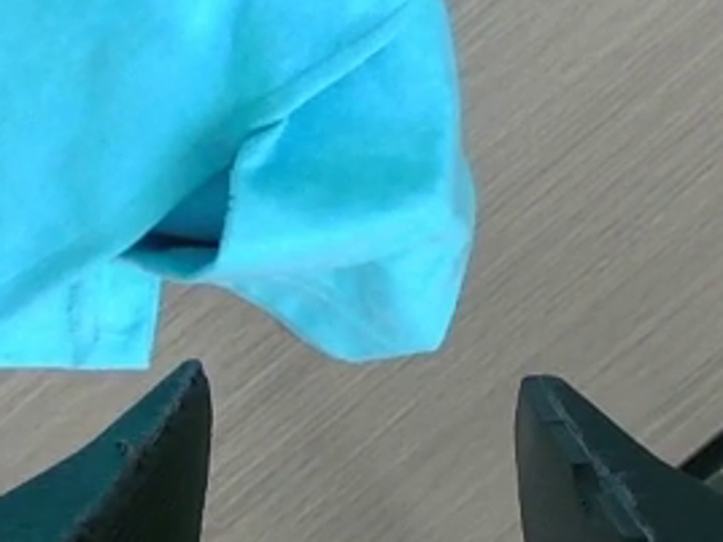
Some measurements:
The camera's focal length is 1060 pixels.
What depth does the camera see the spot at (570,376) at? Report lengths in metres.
0.371 m
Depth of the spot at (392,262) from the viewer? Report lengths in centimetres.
26.8 cm
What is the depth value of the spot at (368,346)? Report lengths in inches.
11.9 in
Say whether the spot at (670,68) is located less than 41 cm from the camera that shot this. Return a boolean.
True
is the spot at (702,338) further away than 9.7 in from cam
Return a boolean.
True
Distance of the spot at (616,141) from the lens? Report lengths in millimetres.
324 mm
